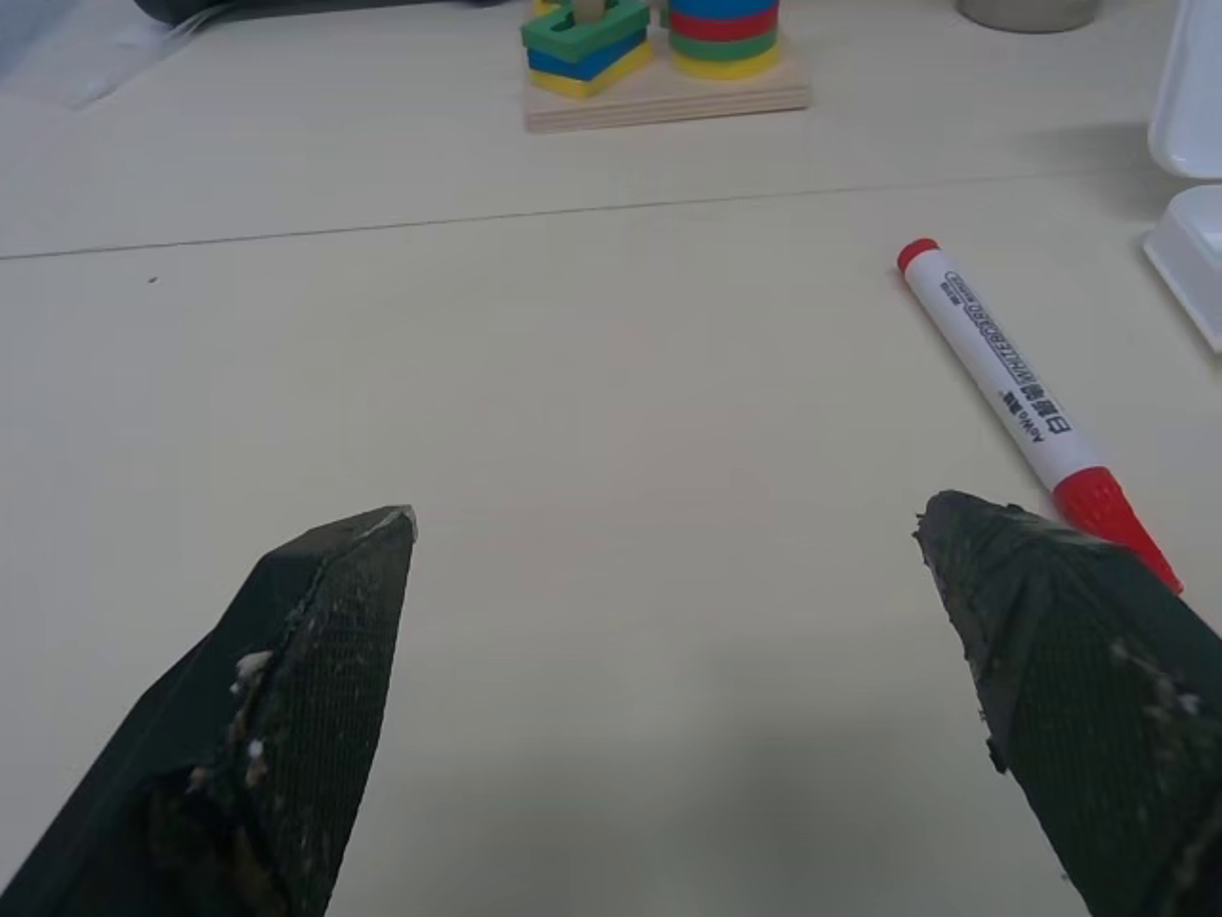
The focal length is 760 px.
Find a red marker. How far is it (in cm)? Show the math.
Pixel: (1012, 392)
Edge pixels: (1015, 441), (1060, 407)
Size in the image = sqrt((1060 - 1015)**2 + (441 - 407)**2) = 56 px
True size ~ 1.4 cm
Distance = focal length * true size / size in the image = 760 * 1.4 / 56 = 19.0 cm
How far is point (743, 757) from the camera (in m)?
0.118
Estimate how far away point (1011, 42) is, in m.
0.374
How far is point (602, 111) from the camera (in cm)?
33.4
